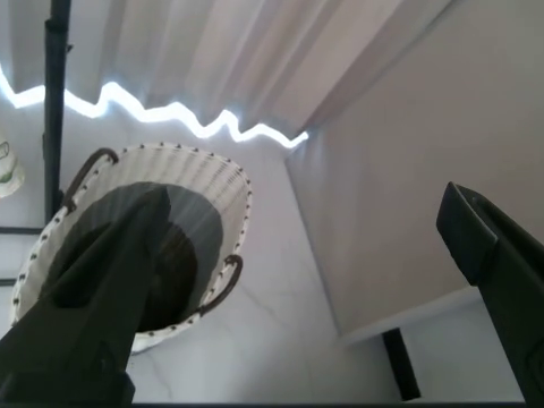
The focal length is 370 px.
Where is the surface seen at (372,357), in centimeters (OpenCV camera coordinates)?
(37.1, 56.7, 133.4)

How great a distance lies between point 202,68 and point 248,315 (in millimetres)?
774

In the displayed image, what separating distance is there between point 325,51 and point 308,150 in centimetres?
45.6

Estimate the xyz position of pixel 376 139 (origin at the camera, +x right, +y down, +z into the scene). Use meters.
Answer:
(0.366, -0.223, 1.262)

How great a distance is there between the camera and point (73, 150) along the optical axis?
3.669 ft

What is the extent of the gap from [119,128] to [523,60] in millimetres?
1200

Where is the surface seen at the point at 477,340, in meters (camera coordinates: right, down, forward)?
(0.607, 0.403, 1.054)

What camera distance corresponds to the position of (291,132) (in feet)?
4.769

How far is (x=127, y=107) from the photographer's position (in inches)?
48.63

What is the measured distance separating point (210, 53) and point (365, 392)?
3.985 ft

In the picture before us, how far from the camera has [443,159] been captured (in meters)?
1.066

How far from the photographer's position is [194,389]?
99.0cm

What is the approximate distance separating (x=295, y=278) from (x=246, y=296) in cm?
21.1

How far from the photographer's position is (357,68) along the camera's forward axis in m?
1.223

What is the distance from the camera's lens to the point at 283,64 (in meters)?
1.130

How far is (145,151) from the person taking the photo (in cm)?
75.1

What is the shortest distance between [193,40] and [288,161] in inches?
26.67

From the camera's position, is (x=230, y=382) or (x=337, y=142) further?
(x=337, y=142)

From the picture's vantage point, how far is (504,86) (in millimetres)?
951

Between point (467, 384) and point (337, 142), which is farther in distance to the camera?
point (337, 142)
